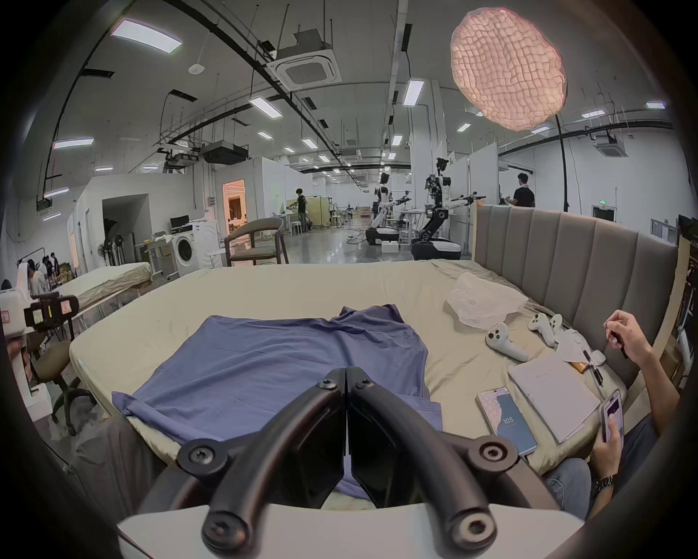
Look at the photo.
Kindly provide the distance between the phone near (x=506, y=420) and the white plastic bag near (x=482, y=301).
Answer:
Roughly 1.3 feet
Kindly provide the distance between pixel (x=509, y=256) and pixel (x=330, y=193).
Answer:
Roughly 25.5 feet
Kindly provide the distance between pixel (x=379, y=218) and pixel (x=374, y=128).
Answer:
Roughly 17.9 feet
Kindly provide the distance between pixel (x=309, y=121) and pixel (x=213, y=187).
Answer:
Roughly 15.3 feet
Depth of the white plastic bag near (x=482, y=301) from the viewer?
Answer:
Roughly 1.8 feet
Can you tell if the phone near (x=506, y=420) is closer to the camera than pixel (x=509, y=256)? (Y/N)
Answer:
Y
Quick one: depth of pixel (x=213, y=187)?
Answer:
Roughly 21.9 feet
what is distance of pixel (x=309, y=121) to the camera
Answer:
Roughly 17.6 feet
